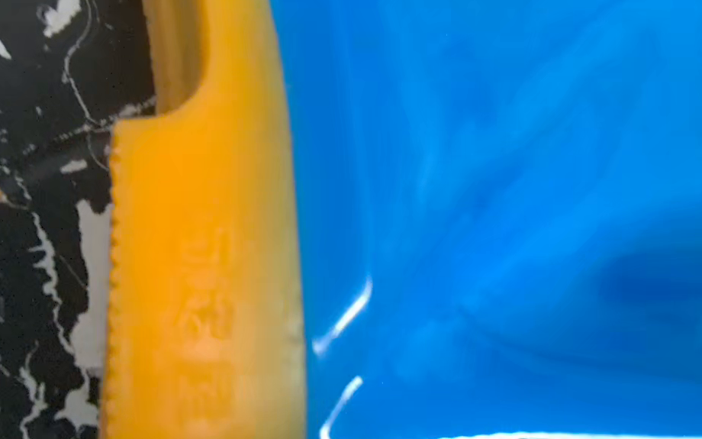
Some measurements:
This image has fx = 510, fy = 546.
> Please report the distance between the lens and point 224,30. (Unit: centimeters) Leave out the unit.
7.9
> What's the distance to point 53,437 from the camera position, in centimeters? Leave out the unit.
11.5
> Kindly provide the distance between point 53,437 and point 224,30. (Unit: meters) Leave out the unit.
0.102
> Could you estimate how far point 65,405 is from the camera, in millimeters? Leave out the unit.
116
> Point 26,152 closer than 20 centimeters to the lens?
yes
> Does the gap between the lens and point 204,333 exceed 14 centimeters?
no
